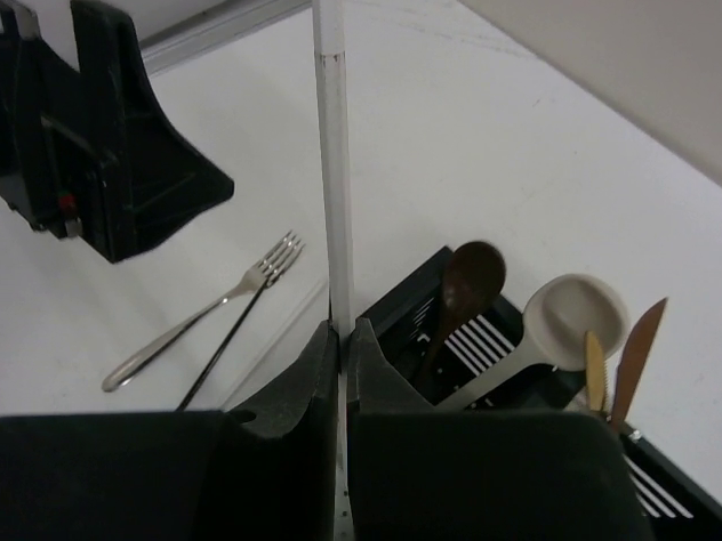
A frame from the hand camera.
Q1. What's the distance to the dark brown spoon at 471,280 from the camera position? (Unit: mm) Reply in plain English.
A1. 241 millimeters.

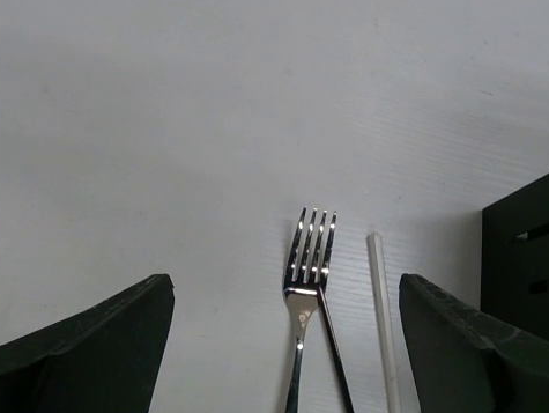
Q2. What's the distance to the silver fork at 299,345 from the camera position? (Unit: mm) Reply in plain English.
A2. 260 millimeters.

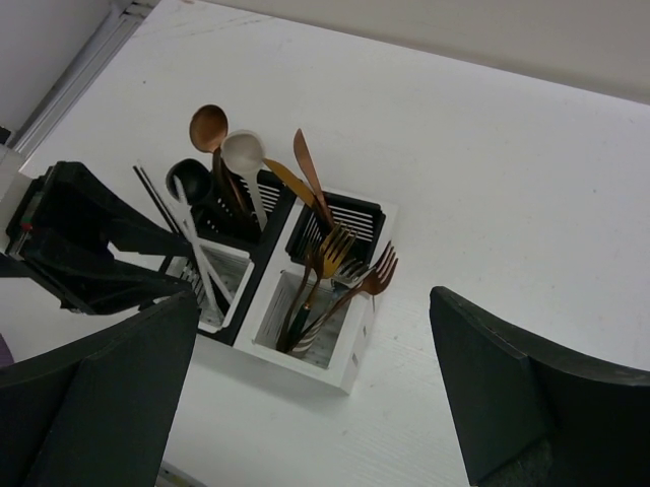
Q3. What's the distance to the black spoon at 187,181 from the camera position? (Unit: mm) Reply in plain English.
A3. 420 millimeters.

